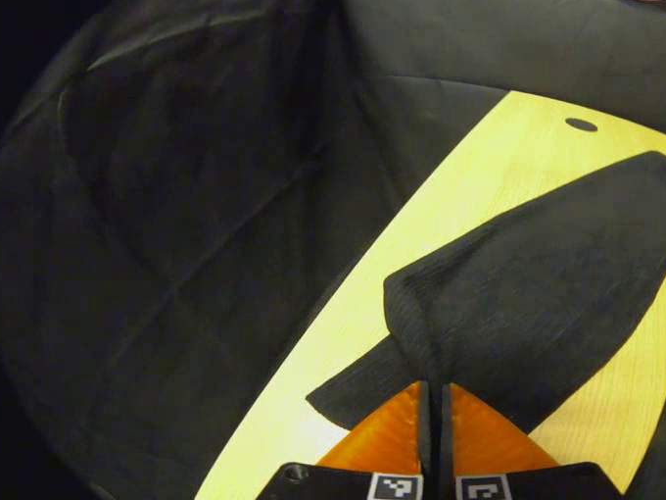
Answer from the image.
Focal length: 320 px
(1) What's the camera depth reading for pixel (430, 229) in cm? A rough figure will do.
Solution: 22
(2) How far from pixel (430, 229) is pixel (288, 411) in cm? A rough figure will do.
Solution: 17
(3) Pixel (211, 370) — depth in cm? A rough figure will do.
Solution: 51
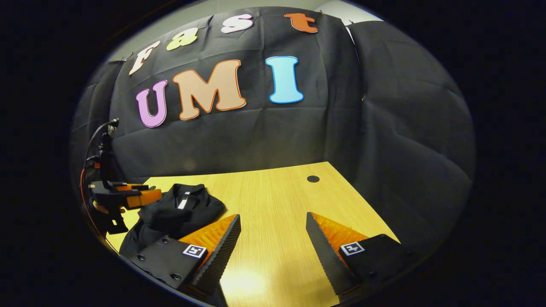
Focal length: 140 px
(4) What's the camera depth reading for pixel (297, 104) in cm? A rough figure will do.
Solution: 61
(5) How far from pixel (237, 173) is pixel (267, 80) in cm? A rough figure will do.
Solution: 55
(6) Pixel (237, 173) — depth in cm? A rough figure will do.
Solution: 71
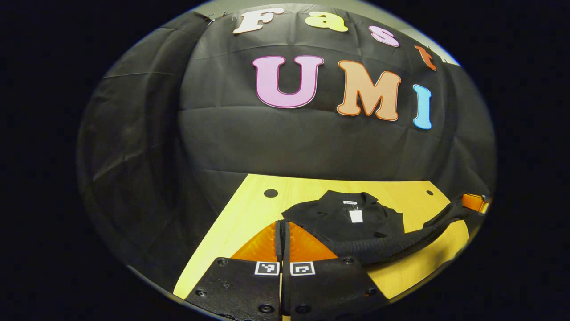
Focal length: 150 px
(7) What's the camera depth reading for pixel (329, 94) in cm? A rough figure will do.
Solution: 51
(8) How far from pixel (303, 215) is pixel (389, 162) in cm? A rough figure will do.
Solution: 56
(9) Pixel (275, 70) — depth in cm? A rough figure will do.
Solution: 49
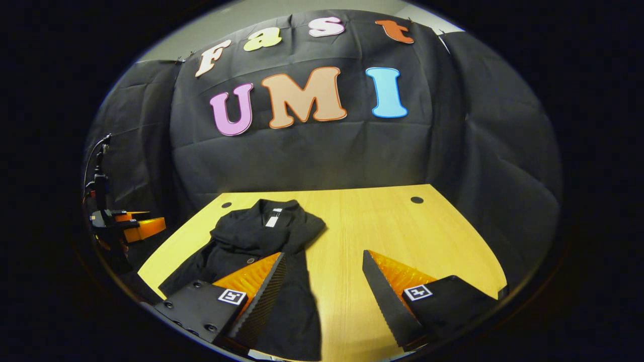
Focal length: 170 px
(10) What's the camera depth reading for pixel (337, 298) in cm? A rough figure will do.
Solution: 27
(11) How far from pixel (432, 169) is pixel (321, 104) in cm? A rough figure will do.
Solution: 64
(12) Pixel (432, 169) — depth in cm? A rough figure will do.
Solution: 69
